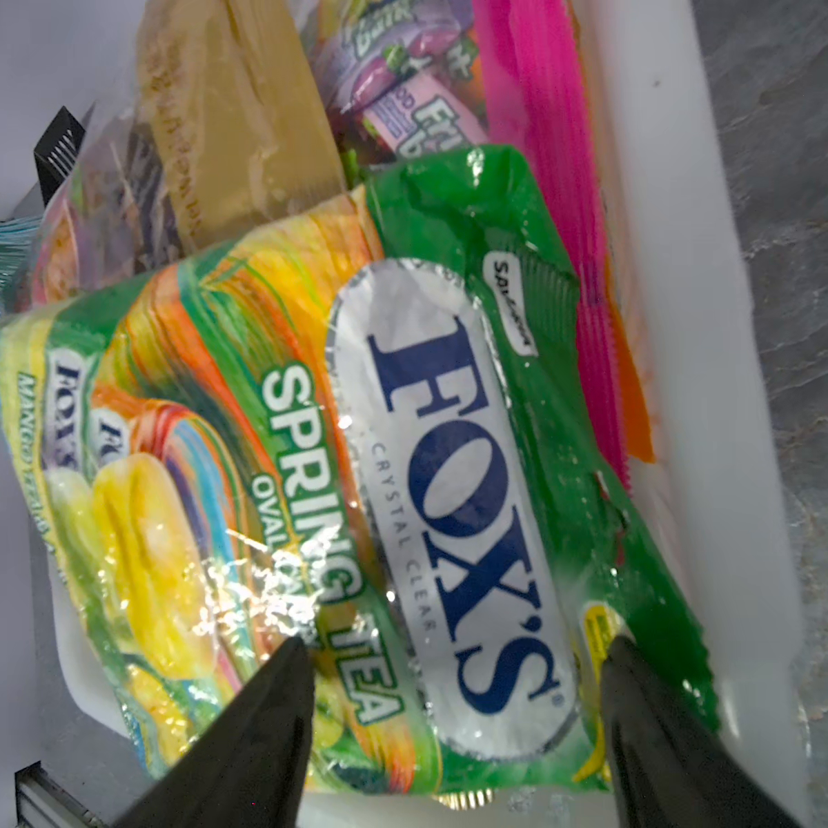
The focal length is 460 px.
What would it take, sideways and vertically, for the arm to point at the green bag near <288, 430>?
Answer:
left: 34 millimetres; up: 40 millimetres
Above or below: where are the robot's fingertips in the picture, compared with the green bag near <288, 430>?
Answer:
below
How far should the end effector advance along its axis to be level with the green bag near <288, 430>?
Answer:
about 21 millimetres
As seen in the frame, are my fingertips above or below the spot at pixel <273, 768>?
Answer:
above
